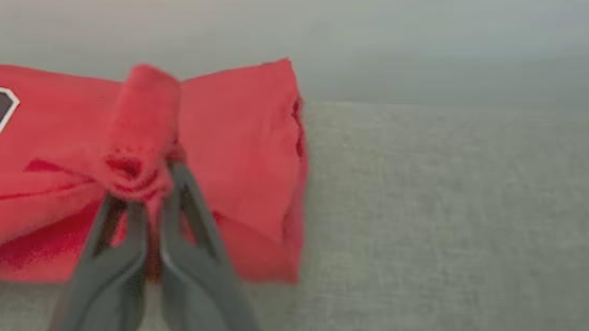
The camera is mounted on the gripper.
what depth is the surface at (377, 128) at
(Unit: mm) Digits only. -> 246
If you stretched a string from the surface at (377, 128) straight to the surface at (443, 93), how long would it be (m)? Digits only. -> 0.230
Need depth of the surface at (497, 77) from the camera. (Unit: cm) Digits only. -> 44.6
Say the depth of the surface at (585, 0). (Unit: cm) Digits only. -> 39.3
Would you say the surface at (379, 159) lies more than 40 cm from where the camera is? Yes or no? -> no
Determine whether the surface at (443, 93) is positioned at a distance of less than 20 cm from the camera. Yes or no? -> no
